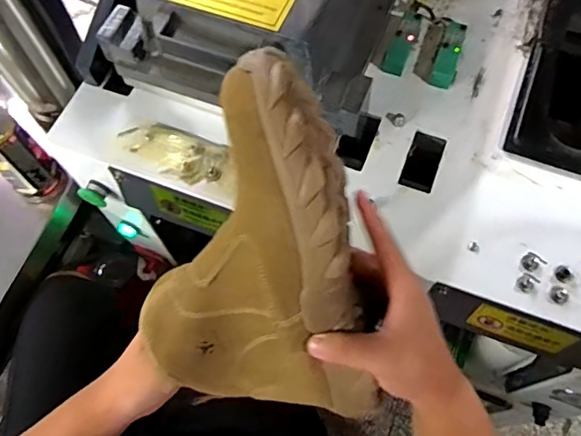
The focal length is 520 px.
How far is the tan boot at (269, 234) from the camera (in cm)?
39.4
